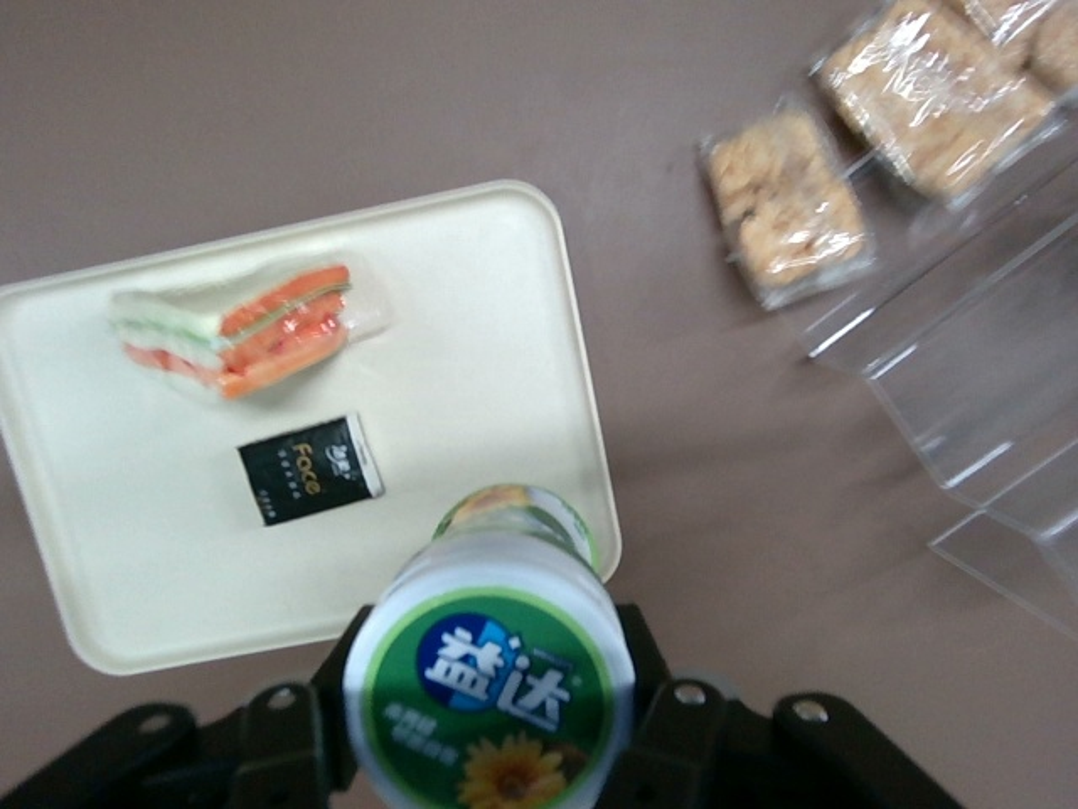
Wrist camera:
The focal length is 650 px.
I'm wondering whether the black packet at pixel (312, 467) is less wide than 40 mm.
no
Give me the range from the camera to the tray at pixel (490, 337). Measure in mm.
The tray at pixel (490, 337) sits about 414 mm away.
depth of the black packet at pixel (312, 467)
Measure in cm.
I'd estimate 39.8 cm.
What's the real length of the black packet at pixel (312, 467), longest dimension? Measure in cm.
Best guess, 7.5 cm.
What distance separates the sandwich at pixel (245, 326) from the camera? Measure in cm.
Somewhere near 33.3 cm.
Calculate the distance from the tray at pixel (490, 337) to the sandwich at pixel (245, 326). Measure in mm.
145 mm or so.
